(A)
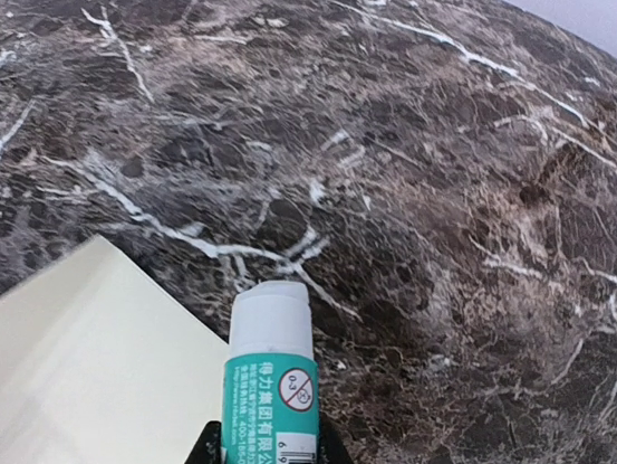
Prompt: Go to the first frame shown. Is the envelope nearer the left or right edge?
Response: Left.

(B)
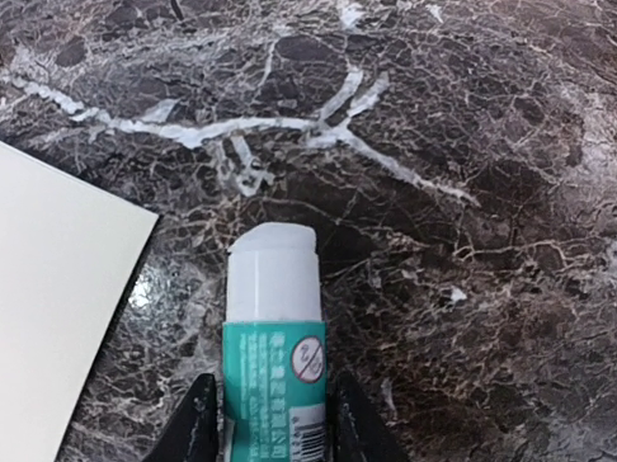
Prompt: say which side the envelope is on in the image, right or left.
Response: Left.

